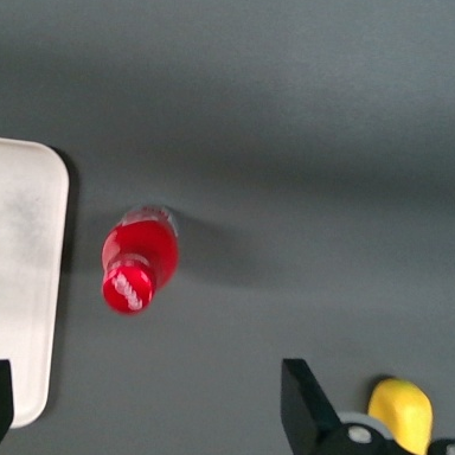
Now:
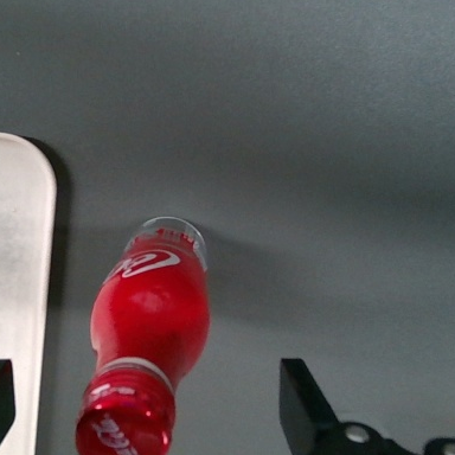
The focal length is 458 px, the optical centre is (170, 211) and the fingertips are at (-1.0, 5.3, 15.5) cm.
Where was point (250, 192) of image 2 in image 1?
[209, 184]
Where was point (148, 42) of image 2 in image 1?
[135, 78]
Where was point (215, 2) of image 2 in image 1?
[182, 52]
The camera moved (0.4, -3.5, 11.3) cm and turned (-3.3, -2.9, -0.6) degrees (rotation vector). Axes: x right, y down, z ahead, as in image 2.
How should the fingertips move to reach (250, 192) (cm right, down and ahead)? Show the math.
In image 1: (209, 184)
Lens distortion: small
With the camera's turn undone = (209, 184) rotated by (3.3, 2.9, 0.6) degrees = (233, 158)
Shift in y = 158 - 192 = -34 px
Pixels from centre = 158 - 211 = -53 px
Depth = (focal length * move down - pixels from centre * move ahead) / shift = (458 * (-3.5) - (-53) * 11.3) / (-34) = (-1603 - (-598.9)) / (-34) = -1004.1 / (-34) = 29.5 cm
Right of the camera = (x - centre x) * depth / focal length = (250 - 170) * 29.5 / 458 = 5.2 cm
Down from the camera = (y - centre y) * depth / focal length = (192 - 211) * 29.5 / 458 = -1.2 cm
Offset = (right, down, depth) - fingertips = (5.2, -1.2, 29.5) - (-1.0, 5.3, 15.5) = (6.2, -6.5, 14.0) cm
Between the fingers? no
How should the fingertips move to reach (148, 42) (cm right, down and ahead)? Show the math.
In image 1: (135, 78)
Lens distortion: small
With the camera's turn undone = (135, 78) rotated by (3.3, 2.9, 0.6) degrees = (159, 49)
Shift in x = 159 - 148 = 11 px
Pixels from centre = 159 - 170 = -11 px
Depth = (focal length * move right - pixels from centre * move ahead) / shift = (458 * 0.4 - (-11) * 11.3) / 11 = (183.2 - (-124.3)) / 11 = 307.5 / 11 = 28.0 cm
Right of the camera = (x - centre x) * depth / focal length = (148 - 170) * 28.0 / 458 = -1.3 cm
Down from the camera = (y - centre y) * depth / focal length = (42 - 211) * 28.0 / 458 = -10.3 cm
Offset = (right, down, depth) - fingertips = (-1.3, -10.3, 28.0) - (-1.0, 5.3, 15.5) = (-0.3, -15.6, 12.5) cm
Between the fingers? no
